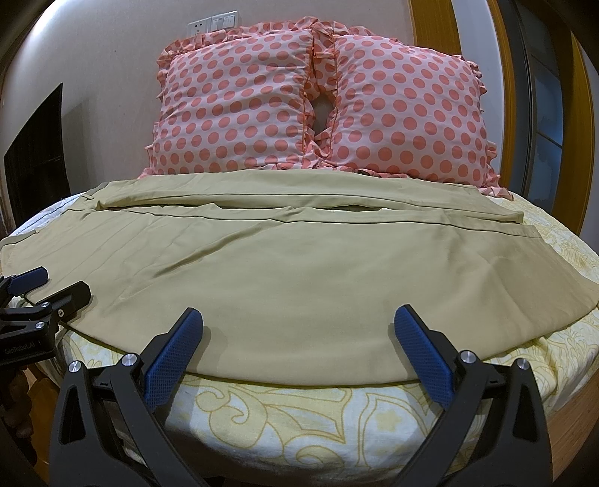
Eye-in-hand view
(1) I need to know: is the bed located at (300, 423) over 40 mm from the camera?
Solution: Yes
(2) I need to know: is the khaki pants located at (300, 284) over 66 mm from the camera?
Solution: Yes
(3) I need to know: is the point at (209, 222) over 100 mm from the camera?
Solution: Yes
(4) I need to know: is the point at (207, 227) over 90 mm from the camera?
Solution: Yes
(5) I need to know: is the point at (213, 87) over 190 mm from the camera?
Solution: Yes
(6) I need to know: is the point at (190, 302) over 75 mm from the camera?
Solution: Yes
